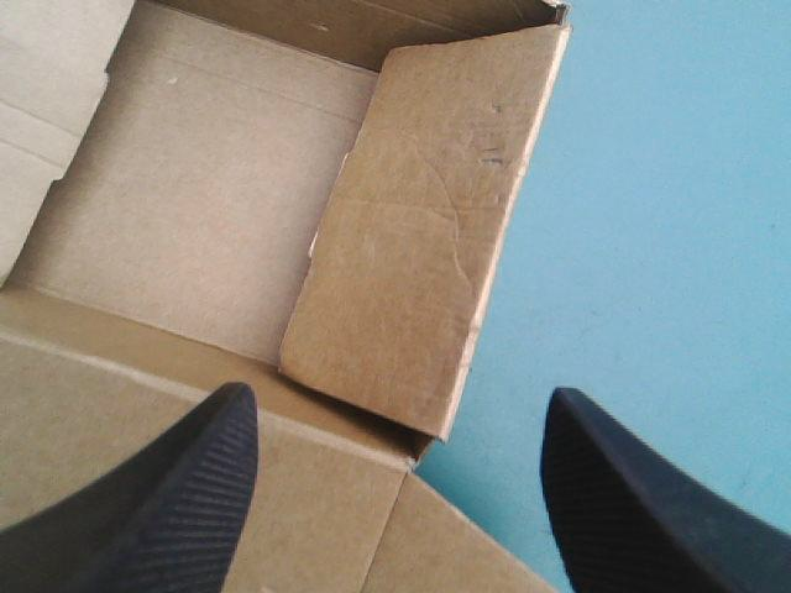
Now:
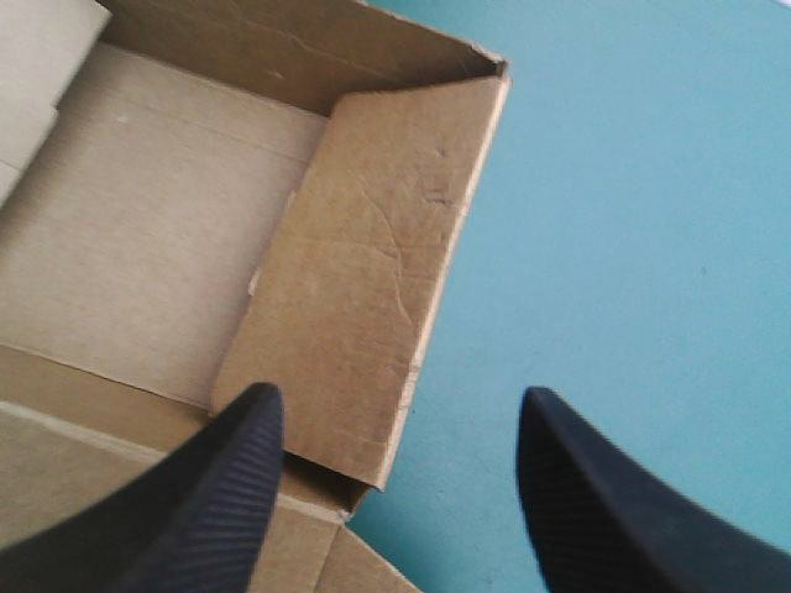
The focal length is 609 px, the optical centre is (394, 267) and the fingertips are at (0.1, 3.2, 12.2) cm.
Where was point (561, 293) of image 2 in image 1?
[622, 252]
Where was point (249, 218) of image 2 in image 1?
[303, 179]
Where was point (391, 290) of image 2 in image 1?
[449, 252]
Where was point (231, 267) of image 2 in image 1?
[289, 229]
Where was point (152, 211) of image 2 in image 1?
[208, 174]
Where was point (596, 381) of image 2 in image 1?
[655, 341]
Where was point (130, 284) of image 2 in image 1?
[193, 247]
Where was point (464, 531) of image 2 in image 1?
[522, 485]
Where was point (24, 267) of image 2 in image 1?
[93, 230]
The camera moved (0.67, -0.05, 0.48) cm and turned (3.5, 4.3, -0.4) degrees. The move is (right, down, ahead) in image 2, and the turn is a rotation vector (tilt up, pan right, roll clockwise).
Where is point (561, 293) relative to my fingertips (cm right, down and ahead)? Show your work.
Match in image 1: (622, 252)
Lens distortion: small, but the shift is too small to rely on once the turn is undone
Depth by eye: about 35.1 cm
Right of the camera = (x - centre x) * depth / focal length = (561 - 394) * 35.1 / 609 = 9.6 cm
Down from the camera = (y - centre y) * depth / focal length = (293 - 267) * 35.1 / 609 = 1.5 cm
Offset = (right, down, depth) - fingertips = (9.6, 1.5, 35.1) - (0.1, 3.2, 12.2) = (9.5, -1.7, 22.9) cm
Between the fingers? no
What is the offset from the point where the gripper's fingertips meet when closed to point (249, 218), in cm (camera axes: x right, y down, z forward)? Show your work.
Match in image 1: (303, 179)
Lens distortion: small
Corrected for the turn = (303, 179) rotated by (-3.5, -4.3, 0.4) degrees = (257, 215)
Parallax in x = 257 - 249 = 8 px, too small to triangulate
Depth by eye: about 33.3 cm
Right of the camera = (x - centre x) * depth / focal length = (249 - 394) * 33.3 / 609 = -7.9 cm
Down from the camera = (y - centre y) * depth / focal length = (218 - 267) * 33.3 / 609 = -2.7 cm
Offset = (right, down, depth) - fingertips = (-7.9, -2.7, 33.3) - (0.1, 3.2, 12.2) = (-8.0, -5.9, 21.1) cm
Between the fingers? no
